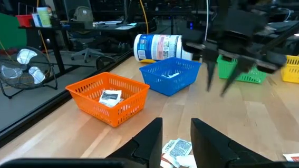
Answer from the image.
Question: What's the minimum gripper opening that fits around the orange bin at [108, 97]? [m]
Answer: 0.17 metres.

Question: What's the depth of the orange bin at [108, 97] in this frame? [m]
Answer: 0.39 metres.

